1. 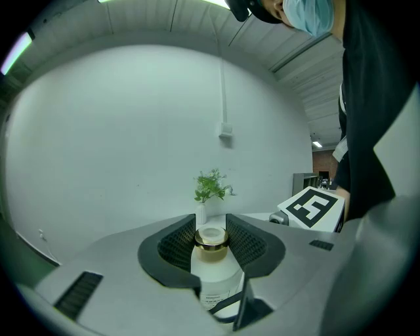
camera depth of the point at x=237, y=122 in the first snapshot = 74.5 cm
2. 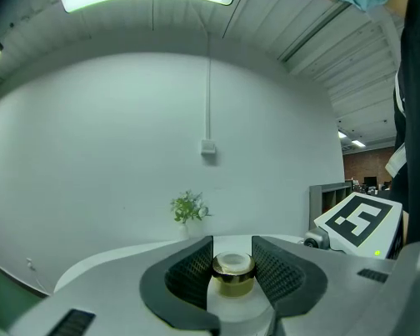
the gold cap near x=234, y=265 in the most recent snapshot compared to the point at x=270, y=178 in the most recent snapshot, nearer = the gold cap near x=234, y=265 in the most recent snapshot
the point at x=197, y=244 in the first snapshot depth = 8.8 cm
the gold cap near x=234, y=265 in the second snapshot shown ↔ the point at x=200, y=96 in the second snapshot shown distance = 104.9 cm
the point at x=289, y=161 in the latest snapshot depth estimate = 102.4 cm
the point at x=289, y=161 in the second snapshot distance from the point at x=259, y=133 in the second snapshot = 40.0 cm
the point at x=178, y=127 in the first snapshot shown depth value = 57.9 cm
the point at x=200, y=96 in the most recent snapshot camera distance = 91.7 cm
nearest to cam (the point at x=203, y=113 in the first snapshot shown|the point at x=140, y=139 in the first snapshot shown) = the point at x=140, y=139 in the first snapshot shown
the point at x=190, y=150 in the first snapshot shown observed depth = 60.3 cm
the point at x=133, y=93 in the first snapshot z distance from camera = 47.1 cm
